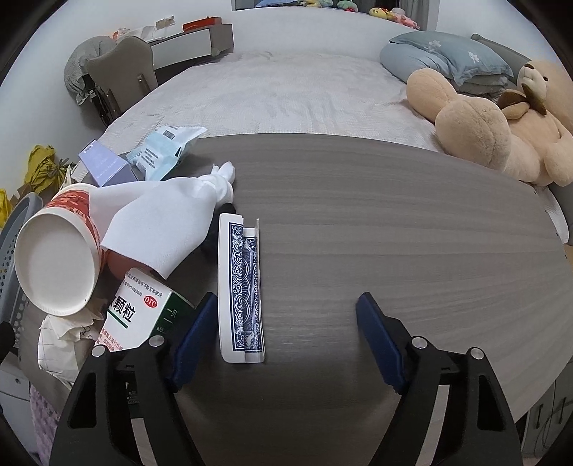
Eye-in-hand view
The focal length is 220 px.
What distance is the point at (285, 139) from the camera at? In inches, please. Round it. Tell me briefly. 8 inches from the camera.
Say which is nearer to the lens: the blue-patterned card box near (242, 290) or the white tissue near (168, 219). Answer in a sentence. The white tissue sits closer.
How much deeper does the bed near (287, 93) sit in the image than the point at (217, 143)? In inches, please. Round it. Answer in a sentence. The bed near (287, 93) sits 13 inches further back.
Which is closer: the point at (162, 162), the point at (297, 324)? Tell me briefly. The point at (297, 324), I think.
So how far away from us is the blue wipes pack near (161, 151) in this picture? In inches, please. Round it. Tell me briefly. Around 6 inches.
